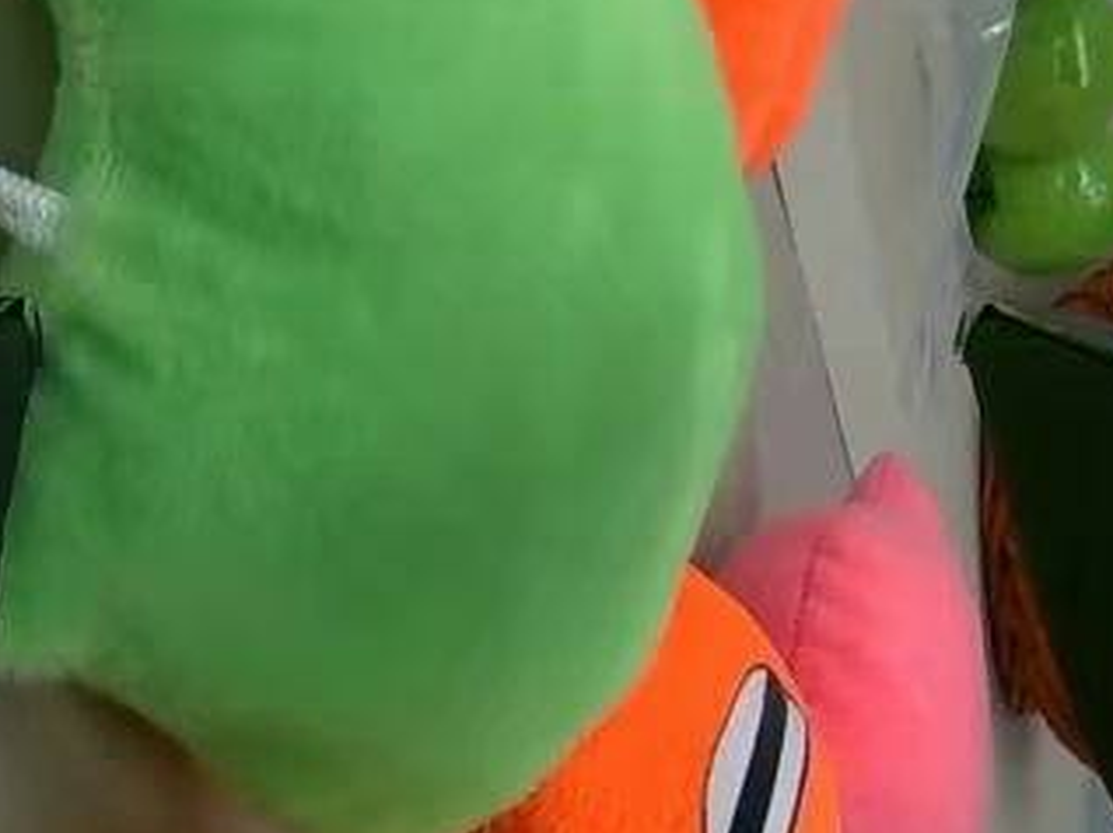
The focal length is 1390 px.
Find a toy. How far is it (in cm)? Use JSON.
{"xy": [383, 218], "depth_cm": 10.5}
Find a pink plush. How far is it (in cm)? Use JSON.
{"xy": [855, 589], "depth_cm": 25.4}
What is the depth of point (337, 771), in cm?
11.7
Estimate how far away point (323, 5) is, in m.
0.10
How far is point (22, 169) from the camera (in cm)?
12.1
